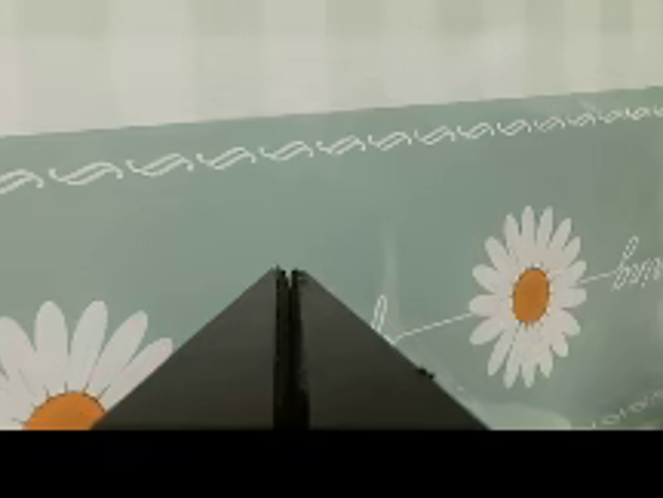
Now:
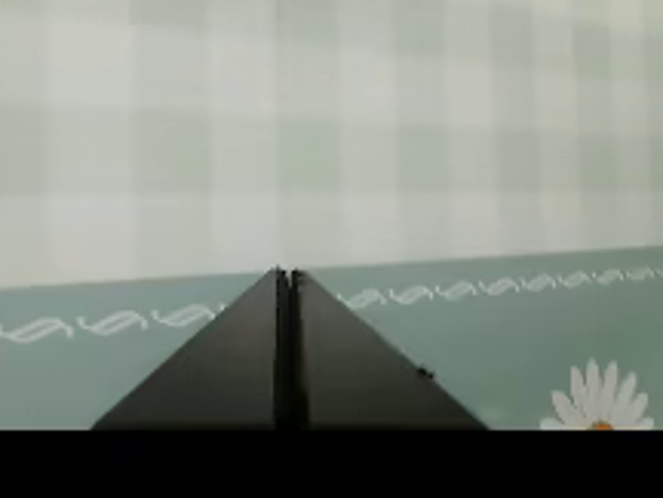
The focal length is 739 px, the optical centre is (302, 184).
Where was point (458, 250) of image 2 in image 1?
[393, 96]
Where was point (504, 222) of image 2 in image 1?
[443, 66]
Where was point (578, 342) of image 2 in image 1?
[515, 190]
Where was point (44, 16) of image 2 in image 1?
out of view
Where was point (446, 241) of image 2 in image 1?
[379, 86]
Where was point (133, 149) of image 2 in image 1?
out of view
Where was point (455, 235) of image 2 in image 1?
[390, 79]
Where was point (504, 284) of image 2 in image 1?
[441, 131]
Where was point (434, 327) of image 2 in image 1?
[366, 177]
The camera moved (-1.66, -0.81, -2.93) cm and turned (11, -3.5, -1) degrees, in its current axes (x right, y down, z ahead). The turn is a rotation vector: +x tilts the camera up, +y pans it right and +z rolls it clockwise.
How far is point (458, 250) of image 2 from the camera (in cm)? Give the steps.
Same point in image 1: (393, 96)
Lens distortion: small
Without the rotation = (393, 96) rotated by (-11, 3.5, 1) degrees = (439, 240)
Disparity in x = 439 - 458 = -19 px
Pixels from centre = 439 - 302 = 137 px
Depth = (focal length * move right - pixels from centre * move ahead) / disparity = (739 * (-1.66) - 137 * (-2.93)) / (-19) = (-1226.74 - (-401.41)) / (-19) = -825.33 / (-19) = 43.4 cm
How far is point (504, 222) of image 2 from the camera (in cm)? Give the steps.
Same point in image 1: (443, 66)
Lens distortion: small
Without the rotation = (443, 66) rotated by (-11, 3.5, 1) degrees = (489, 211)
Disparity in x = 489 - 504 = -15 px
Pixels from centre = 489 - 302 = 187 px
Depth = (focal length * move right - pixels from centre * move ahead) / disparity = (739 * (-1.66) - 187 * (-2.93)) / (-15) = (-1226.74 - (-547.91)) / (-15) = -678.83 / (-15) = 45.3 cm
